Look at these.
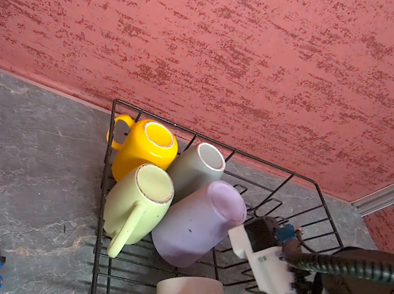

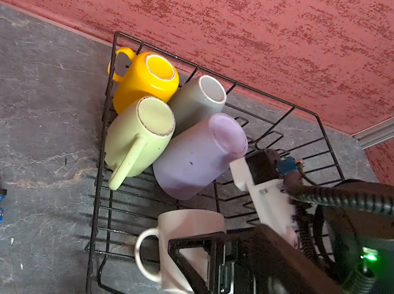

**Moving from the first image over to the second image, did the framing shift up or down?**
Down

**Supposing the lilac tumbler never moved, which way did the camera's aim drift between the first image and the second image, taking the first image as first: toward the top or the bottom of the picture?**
The bottom

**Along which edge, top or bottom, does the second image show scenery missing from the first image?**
Bottom

